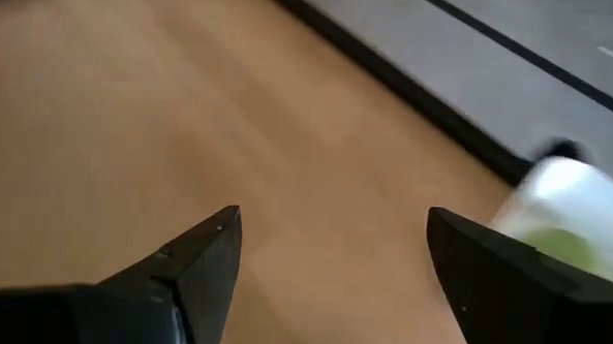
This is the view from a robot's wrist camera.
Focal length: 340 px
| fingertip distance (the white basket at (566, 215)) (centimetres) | 24.2 |
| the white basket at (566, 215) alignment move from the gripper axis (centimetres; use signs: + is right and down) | [19.0, 6.9] |
